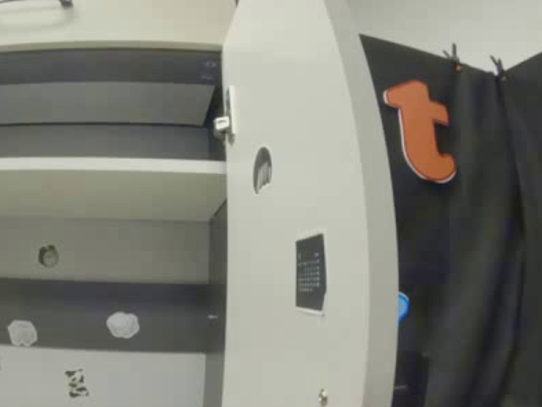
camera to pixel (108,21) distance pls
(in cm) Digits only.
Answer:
45.3
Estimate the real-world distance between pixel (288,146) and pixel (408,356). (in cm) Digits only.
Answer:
73.0
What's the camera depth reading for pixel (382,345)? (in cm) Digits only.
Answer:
17.5
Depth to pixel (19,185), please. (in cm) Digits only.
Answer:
45.7
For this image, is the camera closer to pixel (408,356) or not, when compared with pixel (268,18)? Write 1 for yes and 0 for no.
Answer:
0
